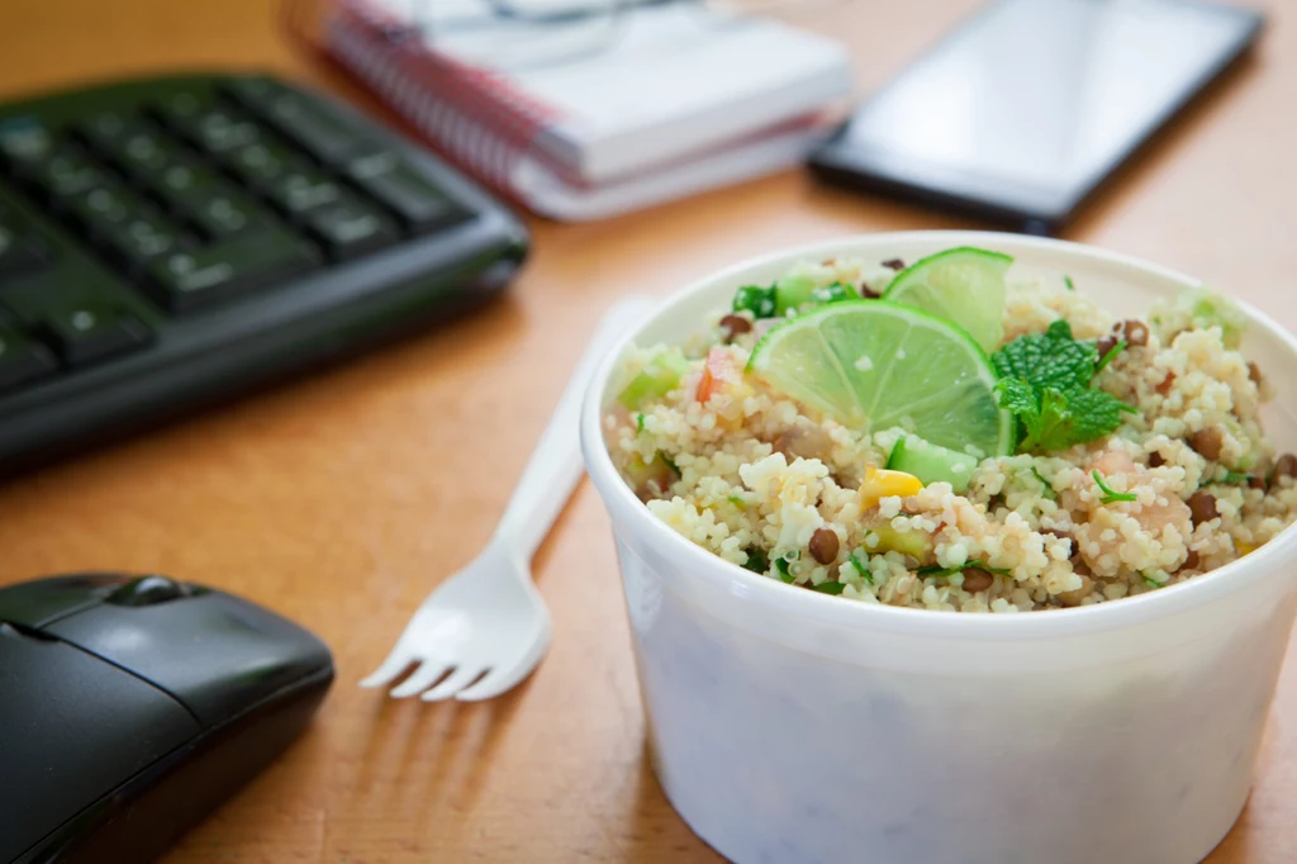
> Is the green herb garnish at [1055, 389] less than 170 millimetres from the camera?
No
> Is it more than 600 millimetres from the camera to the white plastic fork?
No
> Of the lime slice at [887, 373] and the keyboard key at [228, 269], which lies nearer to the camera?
The lime slice
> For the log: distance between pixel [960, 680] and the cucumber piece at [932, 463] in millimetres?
Approximately 39 millimetres
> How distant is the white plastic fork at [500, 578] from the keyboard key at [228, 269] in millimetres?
Approximately 119 millimetres
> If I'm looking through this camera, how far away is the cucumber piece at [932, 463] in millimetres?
Approximately 324 millimetres
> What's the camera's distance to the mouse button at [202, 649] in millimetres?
Approximately 356 millimetres
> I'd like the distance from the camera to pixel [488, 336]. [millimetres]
Approximately 497 millimetres
